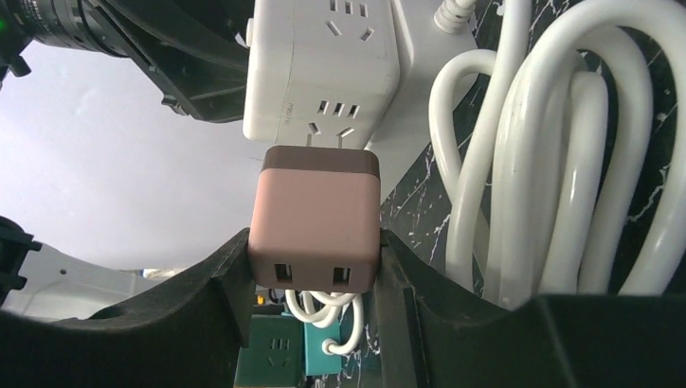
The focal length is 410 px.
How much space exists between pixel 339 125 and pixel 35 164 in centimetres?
72.5

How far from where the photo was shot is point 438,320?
65 mm

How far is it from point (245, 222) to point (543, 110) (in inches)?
32.12

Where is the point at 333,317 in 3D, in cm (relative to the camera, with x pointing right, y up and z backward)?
(-0.7, -9.1, -30.4)

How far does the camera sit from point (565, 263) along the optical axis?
10.0 centimetres

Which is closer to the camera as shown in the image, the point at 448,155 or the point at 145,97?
the point at 448,155

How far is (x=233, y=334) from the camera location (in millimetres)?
110

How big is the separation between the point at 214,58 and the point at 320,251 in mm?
134

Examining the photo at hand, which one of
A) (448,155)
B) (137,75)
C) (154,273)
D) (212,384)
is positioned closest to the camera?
(212,384)

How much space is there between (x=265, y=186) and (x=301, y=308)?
20.3 cm

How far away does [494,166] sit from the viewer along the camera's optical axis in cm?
10.6

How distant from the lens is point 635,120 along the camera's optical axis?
100mm

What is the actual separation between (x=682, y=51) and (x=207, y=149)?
0.721 metres

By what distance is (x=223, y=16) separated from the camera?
0.781 feet

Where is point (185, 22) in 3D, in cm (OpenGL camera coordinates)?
(-7.6, 8.3, -19.5)

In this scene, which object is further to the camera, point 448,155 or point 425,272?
point 448,155

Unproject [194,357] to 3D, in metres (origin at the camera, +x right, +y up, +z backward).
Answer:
(-0.029, -0.032, -0.080)

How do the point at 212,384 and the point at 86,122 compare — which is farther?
the point at 86,122

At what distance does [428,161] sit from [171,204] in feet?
2.287

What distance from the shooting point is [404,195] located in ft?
0.783

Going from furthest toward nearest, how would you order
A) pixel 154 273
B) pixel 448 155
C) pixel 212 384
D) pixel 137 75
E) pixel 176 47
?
pixel 154 273, pixel 137 75, pixel 176 47, pixel 448 155, pixel 212 384

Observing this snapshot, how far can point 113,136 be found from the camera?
2.219 feet

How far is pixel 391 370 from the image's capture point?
10.3 centimetres
